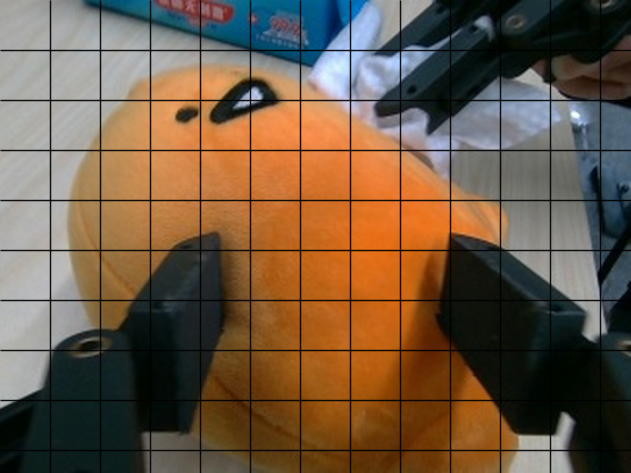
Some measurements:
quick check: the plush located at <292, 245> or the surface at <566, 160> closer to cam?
the plush located at <292, 245>
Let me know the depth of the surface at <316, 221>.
9.7 centimeters
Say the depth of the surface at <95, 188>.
11.5 centimeters
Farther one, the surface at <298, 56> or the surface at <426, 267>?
the surface at <298, 56>
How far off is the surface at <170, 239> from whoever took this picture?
10.0 centimeters
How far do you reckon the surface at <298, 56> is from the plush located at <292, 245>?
23.3 centimeters
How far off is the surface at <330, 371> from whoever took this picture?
10.6 centimeters
